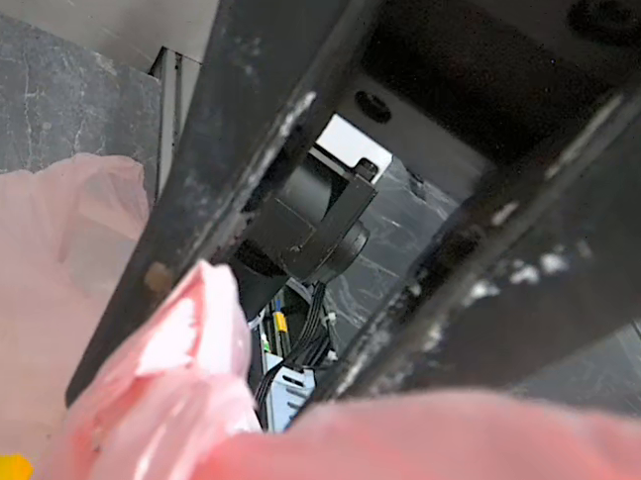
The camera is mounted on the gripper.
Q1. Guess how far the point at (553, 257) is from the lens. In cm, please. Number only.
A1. 8.2

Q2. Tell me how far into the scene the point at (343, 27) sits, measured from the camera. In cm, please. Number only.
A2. 7.9

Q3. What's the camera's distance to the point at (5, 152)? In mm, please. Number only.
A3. 463

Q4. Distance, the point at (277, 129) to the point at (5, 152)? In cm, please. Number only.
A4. 44.7

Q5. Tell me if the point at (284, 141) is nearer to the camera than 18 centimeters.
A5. yes

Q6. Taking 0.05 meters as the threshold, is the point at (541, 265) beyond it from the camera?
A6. yes

